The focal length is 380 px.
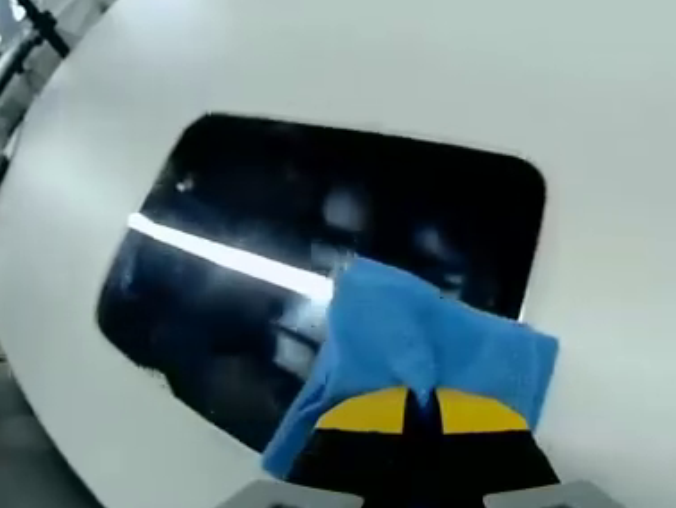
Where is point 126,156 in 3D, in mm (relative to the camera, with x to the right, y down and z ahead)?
(-176, -73, 267)

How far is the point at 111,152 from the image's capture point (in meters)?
0.279

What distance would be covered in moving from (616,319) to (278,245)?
0.489 ft

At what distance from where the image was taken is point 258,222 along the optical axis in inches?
7.23

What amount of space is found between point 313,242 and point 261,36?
202 mm

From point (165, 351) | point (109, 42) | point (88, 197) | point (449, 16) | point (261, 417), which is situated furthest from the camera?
point (109, 42)

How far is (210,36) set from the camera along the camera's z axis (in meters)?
0.300

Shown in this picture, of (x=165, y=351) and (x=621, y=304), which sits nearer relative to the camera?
(x=621, y=304)

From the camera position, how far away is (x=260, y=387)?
5.98 inches

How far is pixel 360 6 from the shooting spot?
0.794 ft

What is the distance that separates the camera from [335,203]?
172 mm

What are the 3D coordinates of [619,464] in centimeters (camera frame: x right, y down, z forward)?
(9.9, 8.3, 9.6)

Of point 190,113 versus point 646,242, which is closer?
point 646,242

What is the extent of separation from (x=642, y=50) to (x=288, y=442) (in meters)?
0.280

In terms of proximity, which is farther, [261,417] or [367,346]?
[261,417]

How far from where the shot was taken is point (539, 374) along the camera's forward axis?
0.351ft

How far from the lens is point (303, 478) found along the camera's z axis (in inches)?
2.74

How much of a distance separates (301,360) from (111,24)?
2.272ft

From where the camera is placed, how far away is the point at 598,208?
0.437 feet

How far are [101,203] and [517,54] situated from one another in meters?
0.312

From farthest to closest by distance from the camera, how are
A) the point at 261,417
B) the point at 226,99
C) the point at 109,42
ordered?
the point at 109,42 > the point at 226,99 > the point at 261,417

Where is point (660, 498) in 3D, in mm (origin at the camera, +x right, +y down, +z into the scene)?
(116, 101, 82)
